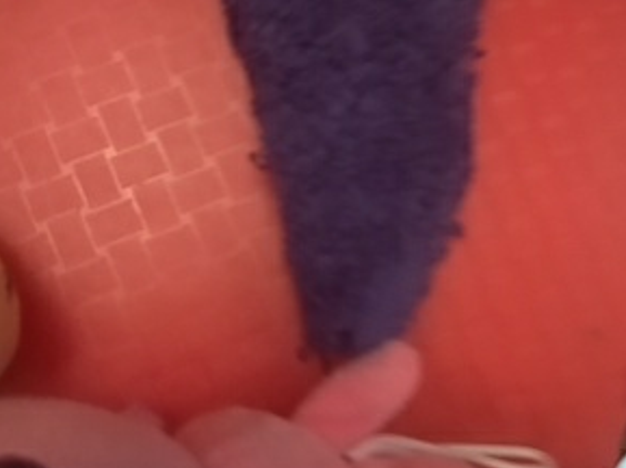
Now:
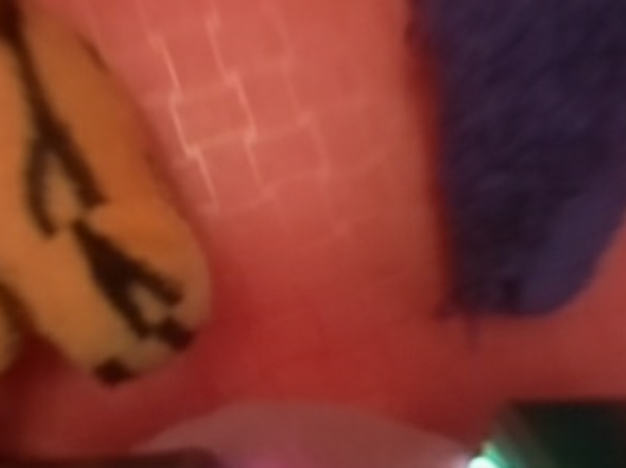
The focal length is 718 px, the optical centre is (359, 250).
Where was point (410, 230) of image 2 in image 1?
[272, 296]
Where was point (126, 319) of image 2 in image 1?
moved
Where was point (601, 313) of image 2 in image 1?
[426, 346]
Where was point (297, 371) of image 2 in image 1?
[194, 410]
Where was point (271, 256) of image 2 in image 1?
[167, 325]
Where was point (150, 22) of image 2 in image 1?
[62, 156]
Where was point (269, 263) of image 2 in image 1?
[166, 330]
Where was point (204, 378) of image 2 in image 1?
hidden
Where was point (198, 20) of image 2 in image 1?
[98, 152]
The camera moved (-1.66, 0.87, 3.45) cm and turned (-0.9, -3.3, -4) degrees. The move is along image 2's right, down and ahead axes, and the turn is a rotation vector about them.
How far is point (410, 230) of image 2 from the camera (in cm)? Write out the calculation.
Same point in image 1: (272, 296)
Lens distortion: small
Without the rotation = (272, 296) rotated by (0.9, 3.3, 4) degrees = (311, 280)
Parallax in x = 311 − 410 = -99 px
Pixels from centre = 311 − 359 = -48 px
Depth = (focal length × move right − pixels from centre × move ahead) ÷ parallax = (718 × (-1.66) − (-48) × 3.45) ÷ (-99) = (-1191.88 − (-165.6)) ÷ (-99) = -1026.28 ÷ (-99) = 10.4 cm
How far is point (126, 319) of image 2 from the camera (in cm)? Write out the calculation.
Same point in image 1: it moved, so can't triangulate
Depth ≈ 7.5 cm
